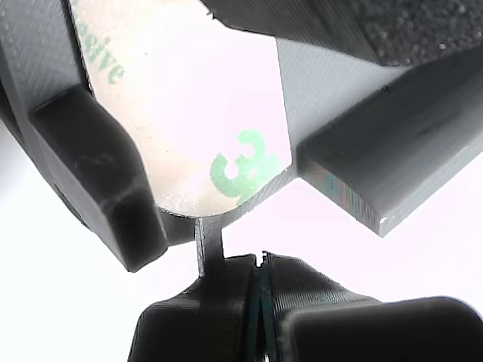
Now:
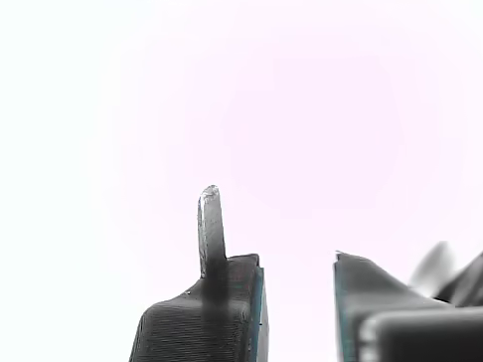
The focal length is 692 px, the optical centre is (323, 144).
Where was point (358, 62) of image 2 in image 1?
hidden
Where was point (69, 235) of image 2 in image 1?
out of view
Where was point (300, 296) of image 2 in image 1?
out of view
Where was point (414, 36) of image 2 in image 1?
hidden
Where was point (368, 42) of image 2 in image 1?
hidden
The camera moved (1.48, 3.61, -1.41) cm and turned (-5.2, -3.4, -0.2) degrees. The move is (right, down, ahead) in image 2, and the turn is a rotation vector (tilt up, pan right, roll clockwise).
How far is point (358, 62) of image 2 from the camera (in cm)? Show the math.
Same point in image 1: hidden, so can't triangulate
Depth: about 27.6 cm
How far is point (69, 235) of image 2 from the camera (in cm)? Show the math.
Same point in image 1: out of view, so can't triangulate
Depth: about 20.3 cm
